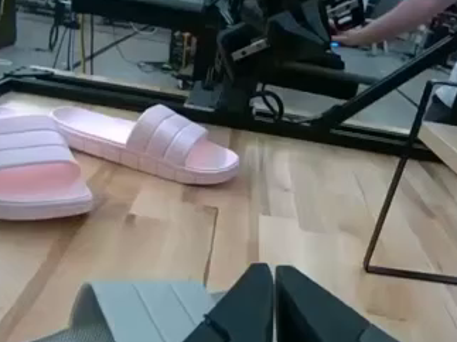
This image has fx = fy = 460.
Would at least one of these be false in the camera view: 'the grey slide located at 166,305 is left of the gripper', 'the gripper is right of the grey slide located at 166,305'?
no

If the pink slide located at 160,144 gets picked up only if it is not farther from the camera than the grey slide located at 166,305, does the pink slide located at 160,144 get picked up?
no

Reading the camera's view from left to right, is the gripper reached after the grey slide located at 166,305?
yes

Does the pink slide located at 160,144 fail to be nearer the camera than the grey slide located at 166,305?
yes

